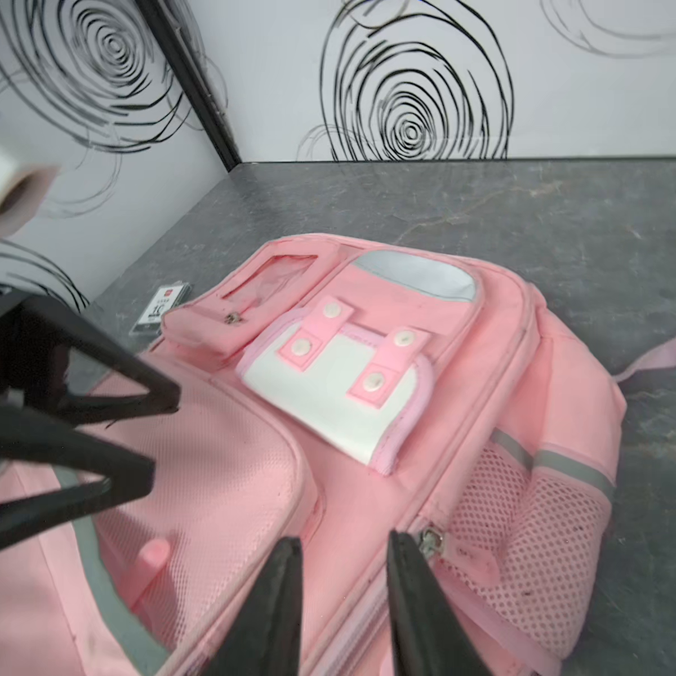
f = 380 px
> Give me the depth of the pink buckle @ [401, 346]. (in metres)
I'd say 0.220m.
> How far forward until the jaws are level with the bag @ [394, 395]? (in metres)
It's 0.104m.
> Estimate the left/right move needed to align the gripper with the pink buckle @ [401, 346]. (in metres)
Just about 0.037m to the right.
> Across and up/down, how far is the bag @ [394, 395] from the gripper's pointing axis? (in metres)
It's 0.030m to the right and 0.030m down.
